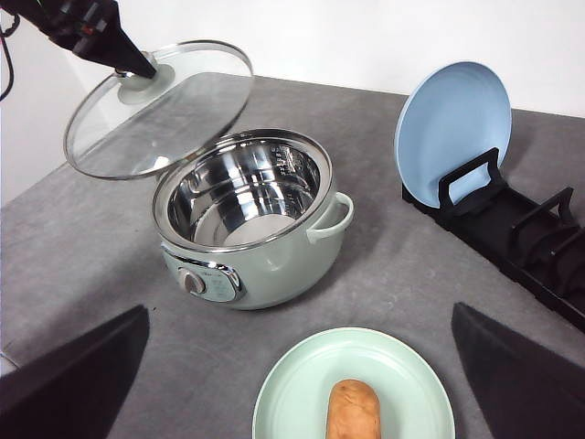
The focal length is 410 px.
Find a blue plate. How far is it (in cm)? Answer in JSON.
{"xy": [452, 113], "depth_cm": 58.2}
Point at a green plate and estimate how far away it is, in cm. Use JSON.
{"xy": [291, 394], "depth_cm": 45.9}
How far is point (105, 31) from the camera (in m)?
0.449
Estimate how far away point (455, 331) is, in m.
0.112
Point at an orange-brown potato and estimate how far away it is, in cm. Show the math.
Position in the image: (356, 410)
Edge pixels: (328, 409), (379, 409)
Apparent size = 379 - 328 = 51 px
Physical size ≈ 5.0 cm
Depth = focal length * physical size / apparent size = 410 * 5.0 / 51 = 40.2 cm
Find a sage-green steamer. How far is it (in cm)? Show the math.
Position in the image: (267, 267)
Edge pixels: (167, 264), (333, 178)
Apparent size = sqrt((333 - 167)^2 + (264 - 178)^2) = 187 px
Physical size ≈ 22.9 cm
Depth = focal length * physical size / apparent size = 410 * 22.9 / 187 = 50.2 cm
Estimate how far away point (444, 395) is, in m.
0.417
